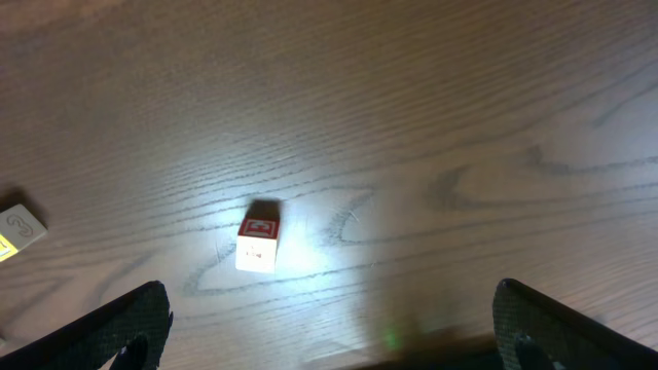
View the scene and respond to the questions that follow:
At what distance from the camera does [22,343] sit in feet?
1.05

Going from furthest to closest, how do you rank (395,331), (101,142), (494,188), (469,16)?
(395,331) > (494,188) > (101,142) > (469,16)

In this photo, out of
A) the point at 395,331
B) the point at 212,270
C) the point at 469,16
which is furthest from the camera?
the point at 395,331

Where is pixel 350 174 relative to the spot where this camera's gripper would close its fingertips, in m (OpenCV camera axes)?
(0.019, -0.042, 0.169)

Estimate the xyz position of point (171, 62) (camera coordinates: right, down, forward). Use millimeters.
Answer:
(-106, -83, 228)

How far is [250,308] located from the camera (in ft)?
1.02

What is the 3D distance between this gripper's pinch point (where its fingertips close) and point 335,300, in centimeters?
22.9

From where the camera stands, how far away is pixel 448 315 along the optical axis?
0.32 m

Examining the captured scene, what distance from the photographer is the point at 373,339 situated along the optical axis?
0.33 metres

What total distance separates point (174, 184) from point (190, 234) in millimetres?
46

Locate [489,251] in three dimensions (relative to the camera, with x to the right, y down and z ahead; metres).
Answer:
(0.146, 0.060, 0.296)

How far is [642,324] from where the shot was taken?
33.5cm

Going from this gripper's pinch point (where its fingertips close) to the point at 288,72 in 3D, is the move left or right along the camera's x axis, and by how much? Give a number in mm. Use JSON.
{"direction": "left", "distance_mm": 26}

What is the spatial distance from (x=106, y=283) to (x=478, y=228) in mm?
332

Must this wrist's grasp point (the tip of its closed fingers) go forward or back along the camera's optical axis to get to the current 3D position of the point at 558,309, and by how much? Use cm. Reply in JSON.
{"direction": "back", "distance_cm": 2.2}

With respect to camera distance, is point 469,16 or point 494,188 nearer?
point 469,16

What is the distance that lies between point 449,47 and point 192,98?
18.4 cm

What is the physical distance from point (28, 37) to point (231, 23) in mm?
135

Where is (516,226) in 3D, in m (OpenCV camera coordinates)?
(0.165, 0.037, 0.287)

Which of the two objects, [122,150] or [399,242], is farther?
[399,242]

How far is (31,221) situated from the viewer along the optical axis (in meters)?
0.26

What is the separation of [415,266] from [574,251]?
0.14 meters

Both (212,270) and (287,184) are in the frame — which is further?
(212,270)

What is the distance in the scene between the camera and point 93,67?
228mm

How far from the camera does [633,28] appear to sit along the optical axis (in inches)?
9.02

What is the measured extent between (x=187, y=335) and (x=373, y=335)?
18.2cm

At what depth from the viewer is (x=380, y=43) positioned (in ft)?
0.75
